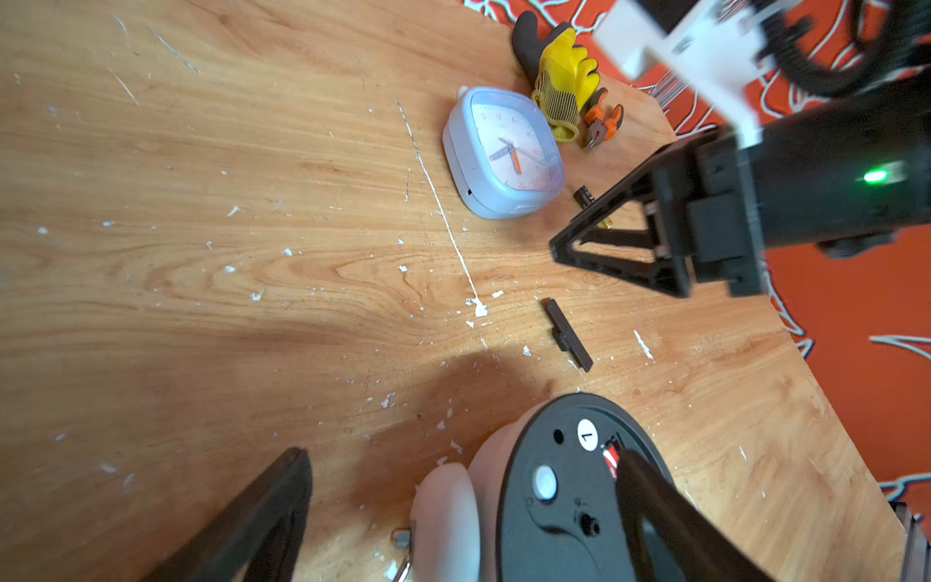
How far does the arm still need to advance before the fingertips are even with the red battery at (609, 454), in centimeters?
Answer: Around 4.6cm forward.
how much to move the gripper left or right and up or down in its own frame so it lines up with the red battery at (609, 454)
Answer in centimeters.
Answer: Move 6.9cm right and 5.7cm down.
